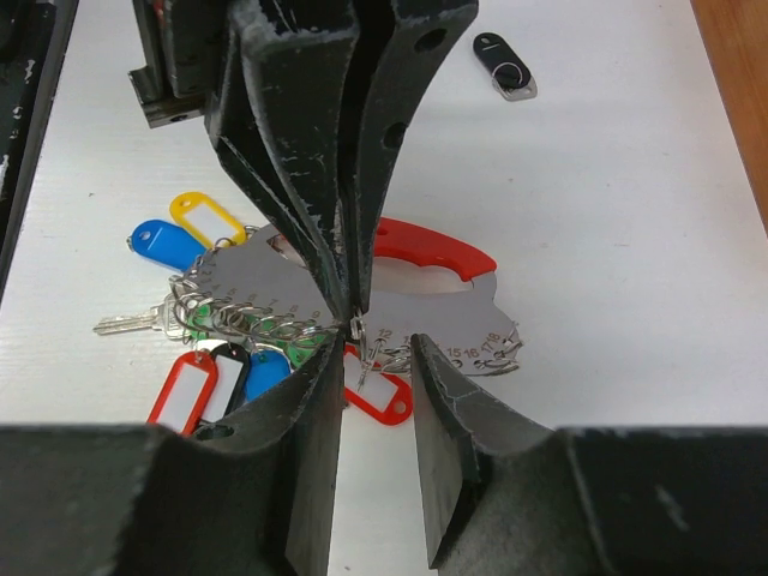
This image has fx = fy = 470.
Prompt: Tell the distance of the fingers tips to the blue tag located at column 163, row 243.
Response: 151 millimeters

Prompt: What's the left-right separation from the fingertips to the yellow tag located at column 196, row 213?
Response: Left 99 millimeters

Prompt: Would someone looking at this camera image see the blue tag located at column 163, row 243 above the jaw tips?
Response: Yes

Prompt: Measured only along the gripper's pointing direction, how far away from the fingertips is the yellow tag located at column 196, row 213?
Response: 110 millimeters

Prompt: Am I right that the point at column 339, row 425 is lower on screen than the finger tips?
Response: Yes

